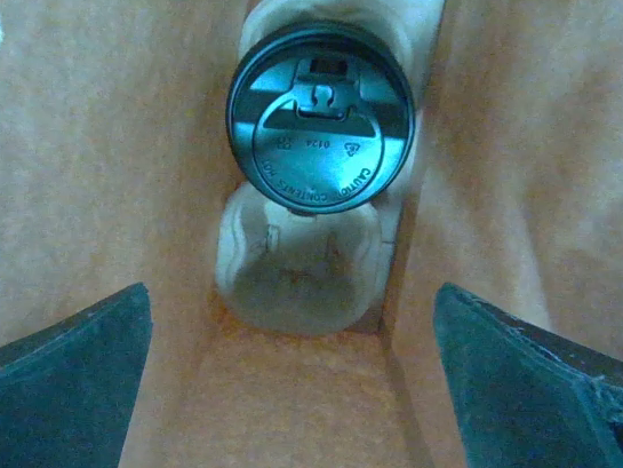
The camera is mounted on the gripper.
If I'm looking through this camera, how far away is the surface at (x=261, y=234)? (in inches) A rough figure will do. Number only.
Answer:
13
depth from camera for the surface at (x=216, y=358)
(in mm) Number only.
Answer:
298
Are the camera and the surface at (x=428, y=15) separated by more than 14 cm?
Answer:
yes
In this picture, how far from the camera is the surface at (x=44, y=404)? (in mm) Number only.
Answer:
84
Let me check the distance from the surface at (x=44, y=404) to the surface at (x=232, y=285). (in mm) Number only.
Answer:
237
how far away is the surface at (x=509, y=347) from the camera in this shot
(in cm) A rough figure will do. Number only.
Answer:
10
